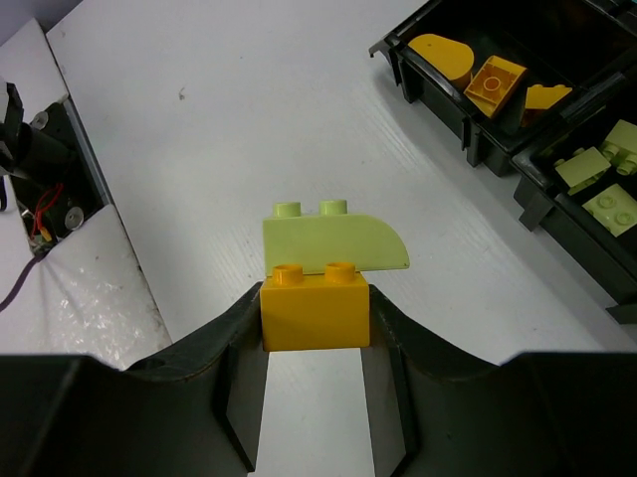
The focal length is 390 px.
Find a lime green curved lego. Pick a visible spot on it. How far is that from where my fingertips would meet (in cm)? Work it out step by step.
Where the fingertips would meet: pixel (315, 291), depth ≈ 14.9 cm
Lime green curved lego: pixel (332, 236), depth ≈ 12.8 cm
Forward = object depth - fingertip depth = 12.8 - 14.9 = -2.1 cm
Right of the fingertips ≈ 0.6 cm
Down from the fingertips ≈ -2.1 cm
Total distance = √(forward² + right² + down²) = √((-2.1)² + 0.6² + (-2.1)²) = 3.0 cm
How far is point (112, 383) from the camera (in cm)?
4.1
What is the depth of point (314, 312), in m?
0.114
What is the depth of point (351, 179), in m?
0.378
